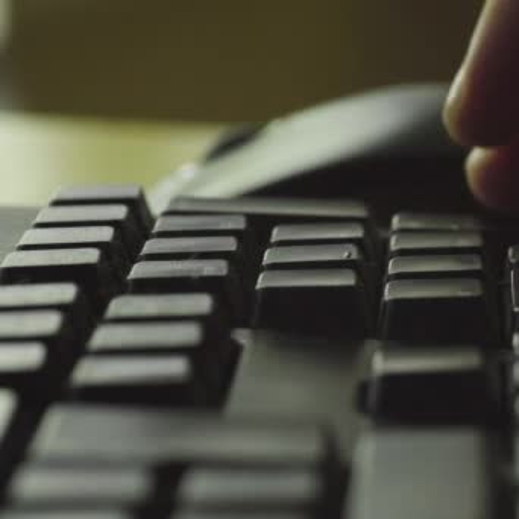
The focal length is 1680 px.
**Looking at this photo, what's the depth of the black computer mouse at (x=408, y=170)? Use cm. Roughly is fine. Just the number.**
33

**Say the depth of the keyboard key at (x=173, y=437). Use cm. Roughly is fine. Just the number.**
23

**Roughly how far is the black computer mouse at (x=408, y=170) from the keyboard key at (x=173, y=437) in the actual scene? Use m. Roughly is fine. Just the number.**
0.12

